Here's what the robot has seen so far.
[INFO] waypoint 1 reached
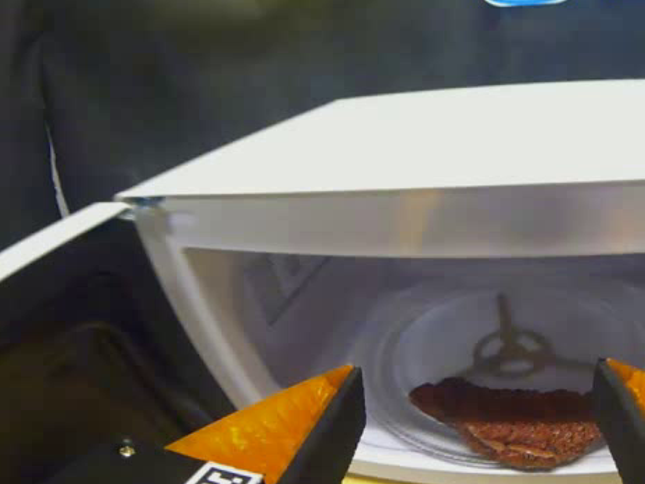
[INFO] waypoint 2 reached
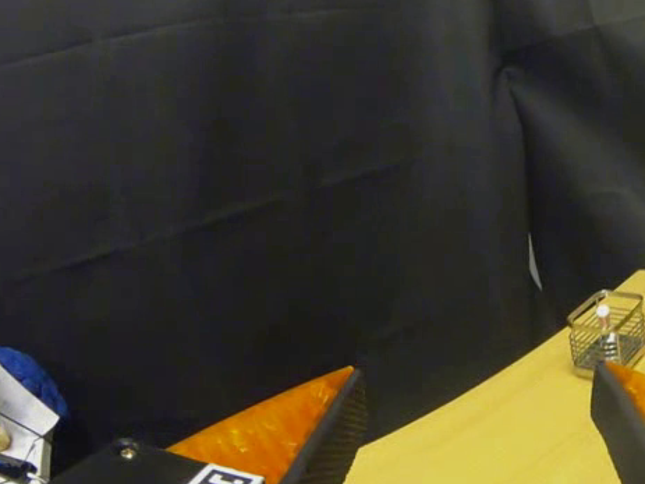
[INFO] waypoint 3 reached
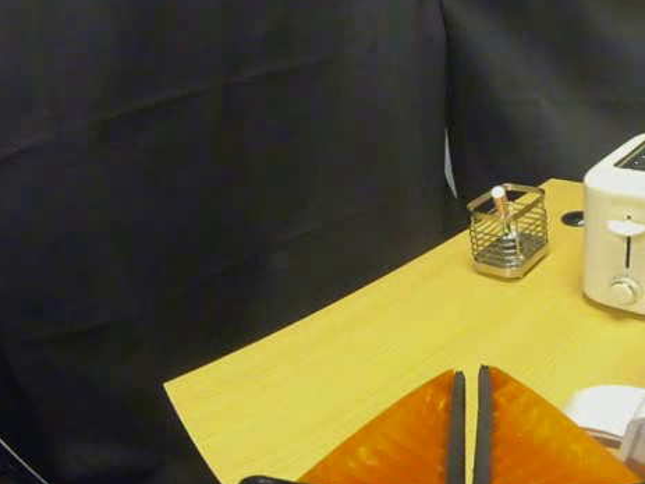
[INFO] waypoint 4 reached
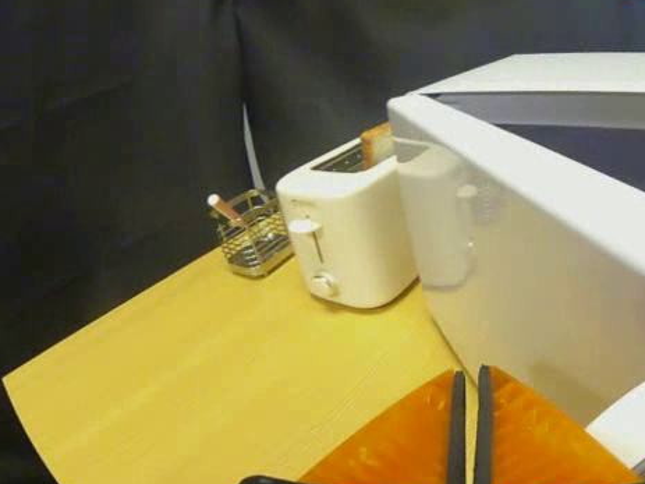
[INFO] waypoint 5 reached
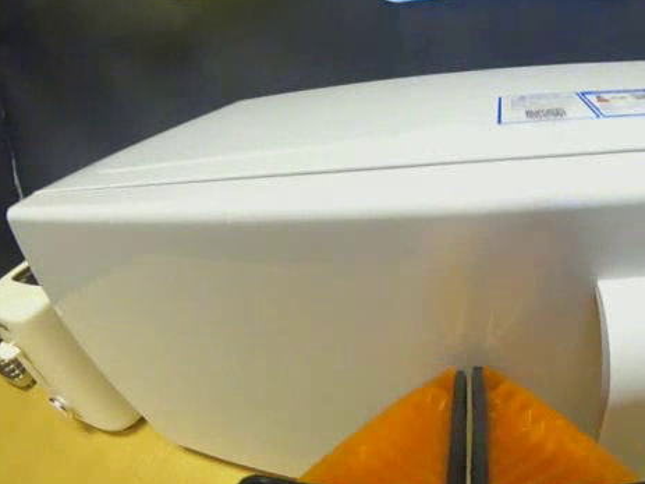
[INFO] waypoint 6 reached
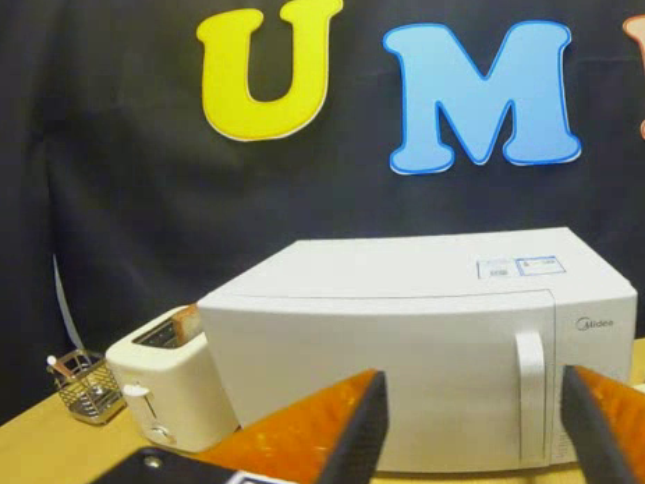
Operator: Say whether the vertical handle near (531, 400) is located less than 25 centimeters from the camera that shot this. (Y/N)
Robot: N
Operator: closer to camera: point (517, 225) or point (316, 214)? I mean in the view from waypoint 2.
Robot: point (316, 214)
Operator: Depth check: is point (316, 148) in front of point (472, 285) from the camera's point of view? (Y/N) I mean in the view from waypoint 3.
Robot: N
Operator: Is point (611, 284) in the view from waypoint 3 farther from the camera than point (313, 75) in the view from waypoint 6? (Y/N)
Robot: N
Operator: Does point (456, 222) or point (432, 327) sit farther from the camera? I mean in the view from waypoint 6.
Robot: point (456, 222)
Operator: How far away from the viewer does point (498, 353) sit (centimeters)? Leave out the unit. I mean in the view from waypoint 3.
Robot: 40.8
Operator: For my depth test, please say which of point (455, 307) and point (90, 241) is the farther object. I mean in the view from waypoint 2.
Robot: point (455, 307)
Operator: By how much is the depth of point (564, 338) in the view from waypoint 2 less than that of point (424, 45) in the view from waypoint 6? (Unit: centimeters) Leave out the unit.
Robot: 13.4
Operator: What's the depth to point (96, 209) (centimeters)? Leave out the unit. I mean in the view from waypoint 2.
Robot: 69.7
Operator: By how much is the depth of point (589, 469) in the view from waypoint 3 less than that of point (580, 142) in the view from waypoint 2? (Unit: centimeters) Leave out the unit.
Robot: 72.3
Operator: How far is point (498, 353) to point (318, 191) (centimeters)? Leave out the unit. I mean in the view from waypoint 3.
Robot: 56.3
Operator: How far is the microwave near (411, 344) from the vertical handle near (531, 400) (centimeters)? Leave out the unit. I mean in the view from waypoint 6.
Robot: 12.1
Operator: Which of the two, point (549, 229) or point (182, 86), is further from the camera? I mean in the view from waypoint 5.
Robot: point (182, 86)
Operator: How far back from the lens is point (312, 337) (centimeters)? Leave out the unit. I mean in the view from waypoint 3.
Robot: 53.8
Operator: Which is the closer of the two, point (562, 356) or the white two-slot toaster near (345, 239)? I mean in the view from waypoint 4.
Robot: point (562, 356)
